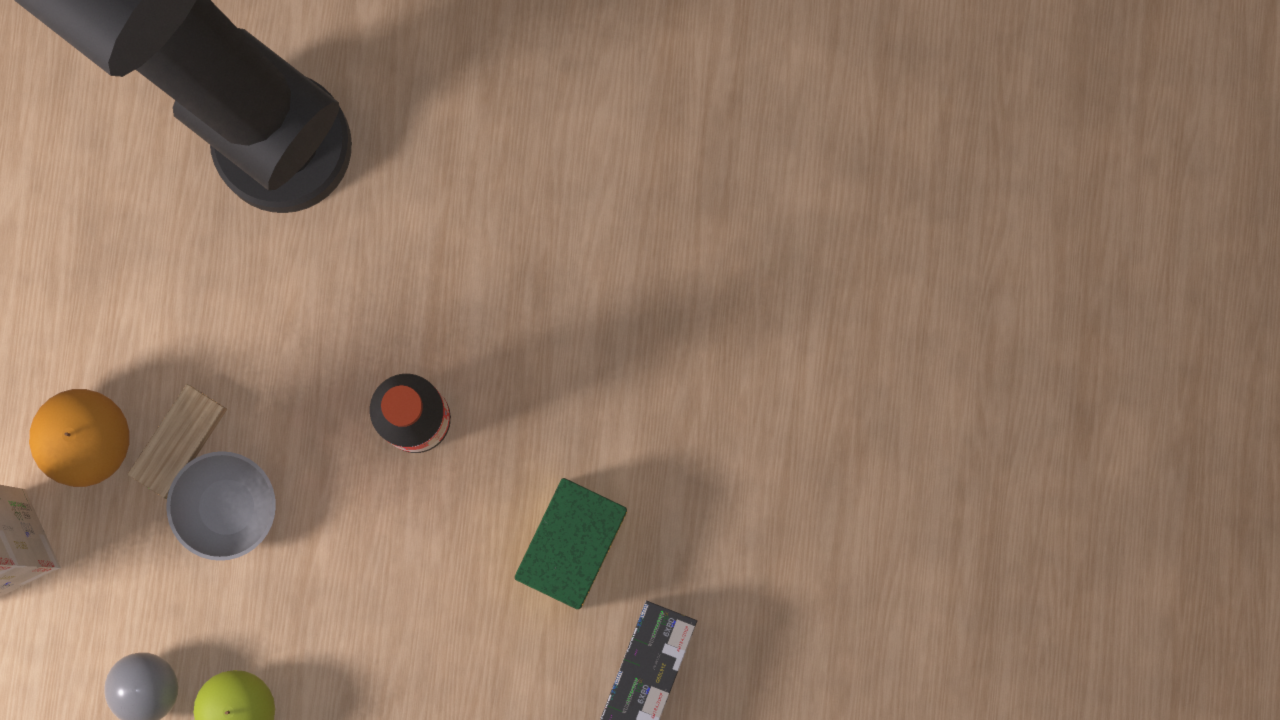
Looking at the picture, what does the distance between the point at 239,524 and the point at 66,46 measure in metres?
0.416

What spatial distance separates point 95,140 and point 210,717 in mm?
478

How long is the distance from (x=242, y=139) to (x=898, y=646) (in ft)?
2.139

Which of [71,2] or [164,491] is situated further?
[164,491]

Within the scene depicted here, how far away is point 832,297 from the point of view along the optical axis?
6.309 feet

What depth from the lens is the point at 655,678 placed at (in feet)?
6.081

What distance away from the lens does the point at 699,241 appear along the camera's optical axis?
75.85 inches

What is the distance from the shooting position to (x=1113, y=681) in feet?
6.215

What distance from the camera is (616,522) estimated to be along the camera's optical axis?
1863 millimetres

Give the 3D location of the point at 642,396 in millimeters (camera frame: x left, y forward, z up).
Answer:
(-2, 1914, -29)

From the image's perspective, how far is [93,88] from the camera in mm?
1935

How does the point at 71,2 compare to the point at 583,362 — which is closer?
the point at 71,2

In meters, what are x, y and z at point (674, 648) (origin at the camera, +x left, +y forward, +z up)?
(-0.027, 1.856, -0.225)

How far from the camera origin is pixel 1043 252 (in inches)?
75.91

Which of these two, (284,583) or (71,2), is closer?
(71,2)

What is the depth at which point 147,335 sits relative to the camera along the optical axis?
1915 mm

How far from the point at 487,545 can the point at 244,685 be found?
0.220 m
